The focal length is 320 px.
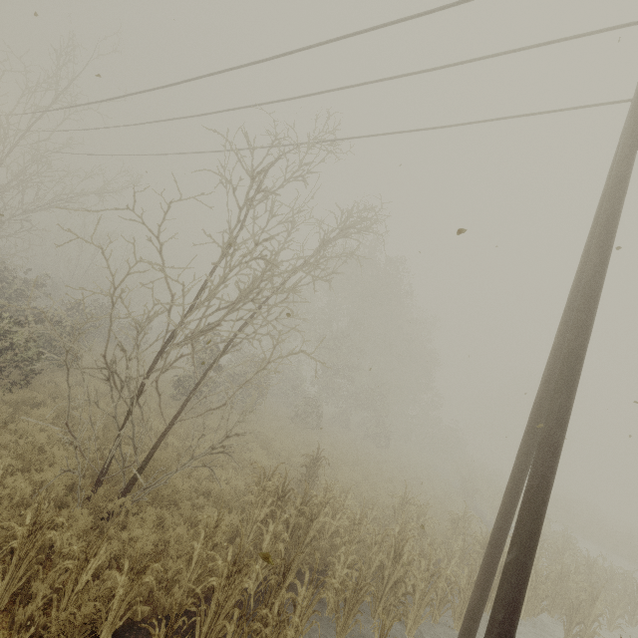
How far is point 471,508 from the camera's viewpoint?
63.6ft

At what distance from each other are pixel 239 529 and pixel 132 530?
235 centimetres

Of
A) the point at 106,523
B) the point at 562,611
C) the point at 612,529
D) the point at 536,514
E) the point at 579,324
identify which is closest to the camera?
the point at 536,514

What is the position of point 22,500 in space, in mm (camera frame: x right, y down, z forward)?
(-5593, 3431, 6016)

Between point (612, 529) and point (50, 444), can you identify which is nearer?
point (50, 444)

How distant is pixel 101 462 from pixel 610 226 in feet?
38.5

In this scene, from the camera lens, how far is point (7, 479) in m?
6.00

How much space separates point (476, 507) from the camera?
2092 cm

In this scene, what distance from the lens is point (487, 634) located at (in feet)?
12.2

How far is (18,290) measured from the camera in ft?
52.3

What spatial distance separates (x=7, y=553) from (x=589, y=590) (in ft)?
48.3

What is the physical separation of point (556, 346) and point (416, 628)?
6742mm

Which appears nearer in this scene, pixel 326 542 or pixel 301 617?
pixel 301 617

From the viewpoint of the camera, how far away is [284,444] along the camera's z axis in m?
15.6

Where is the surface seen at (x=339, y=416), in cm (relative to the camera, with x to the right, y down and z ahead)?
(186, 885, 2906)

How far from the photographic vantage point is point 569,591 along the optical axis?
1055 centimetres

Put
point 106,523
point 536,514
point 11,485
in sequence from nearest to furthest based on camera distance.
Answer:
point 536,514 < point 11,485 < point 106,523

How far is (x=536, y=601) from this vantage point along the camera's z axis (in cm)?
977

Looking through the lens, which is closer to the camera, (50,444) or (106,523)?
(106,523)

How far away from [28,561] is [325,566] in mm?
6397

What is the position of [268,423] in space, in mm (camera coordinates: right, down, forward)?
(-3063, 6337, 19406)
